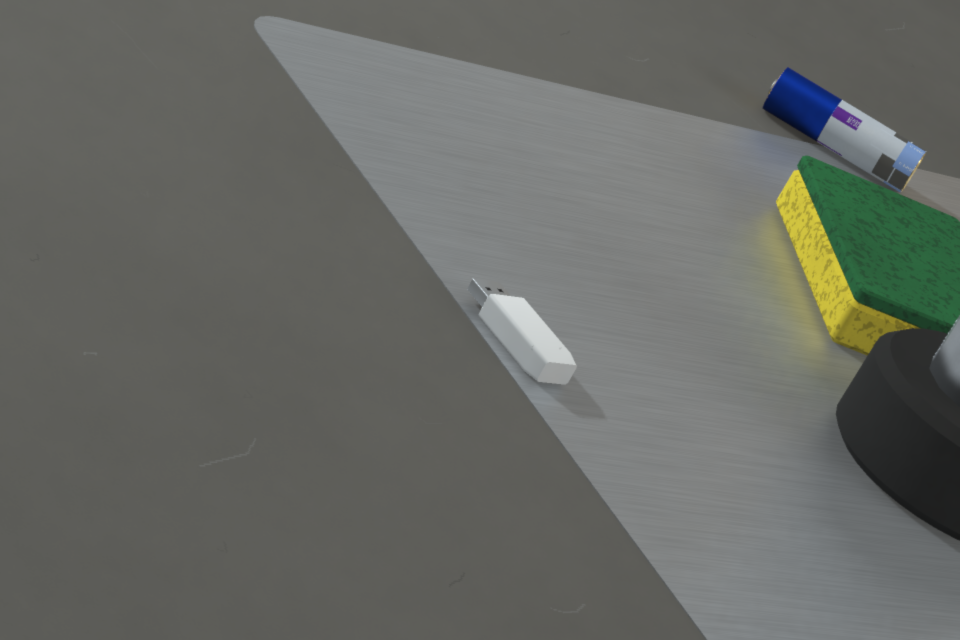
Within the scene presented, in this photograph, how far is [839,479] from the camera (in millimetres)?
1034

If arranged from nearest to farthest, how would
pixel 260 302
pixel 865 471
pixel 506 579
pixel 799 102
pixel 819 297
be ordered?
pixel 506 579, pixel 260 302, pixel 865 471, pixel 819 297, pixel 799 102

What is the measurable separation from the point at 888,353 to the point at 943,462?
1.90 inches

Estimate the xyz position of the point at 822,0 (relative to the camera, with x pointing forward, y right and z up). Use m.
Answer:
(1.517, 0.169, 0.158)

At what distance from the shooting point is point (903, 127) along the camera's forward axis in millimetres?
1403

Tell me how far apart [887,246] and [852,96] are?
0.792 ft

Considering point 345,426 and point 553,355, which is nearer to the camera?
point 345,426

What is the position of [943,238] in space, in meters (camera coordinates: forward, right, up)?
(1.216, 0.183, 0.032)

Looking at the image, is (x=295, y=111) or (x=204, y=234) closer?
(x=204, y=234)

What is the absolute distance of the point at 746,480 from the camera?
3.276 feet

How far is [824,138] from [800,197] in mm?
113

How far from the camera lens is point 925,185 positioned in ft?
4.411

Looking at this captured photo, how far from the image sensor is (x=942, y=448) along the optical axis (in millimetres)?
1025

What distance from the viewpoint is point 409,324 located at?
98.0 centimetres

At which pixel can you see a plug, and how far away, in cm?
(523,333), 99.1 cm

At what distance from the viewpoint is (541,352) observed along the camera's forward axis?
985mm

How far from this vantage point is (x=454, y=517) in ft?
2.903

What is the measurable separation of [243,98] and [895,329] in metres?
0.257
